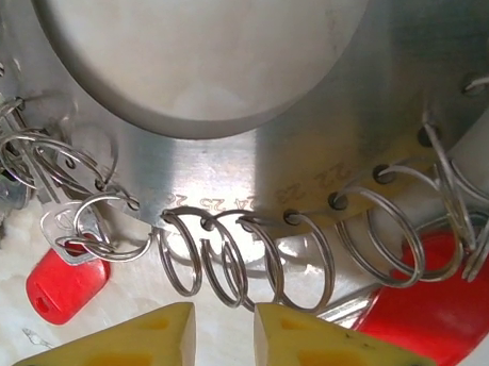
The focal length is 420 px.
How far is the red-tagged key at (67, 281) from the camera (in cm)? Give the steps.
Physical span ≈ 2.3 cm
Edges: (42, 257), (87, 301)
Span in the image = sqrt((87 - 42)^2 + (301 - 257)^2) = 63 px
Depth = focal length * physical span / span in the image = 420 * 2.3 / 63 = 15.3 cm
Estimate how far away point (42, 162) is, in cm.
12.6
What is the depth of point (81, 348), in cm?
7.0
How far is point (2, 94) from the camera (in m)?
0.13
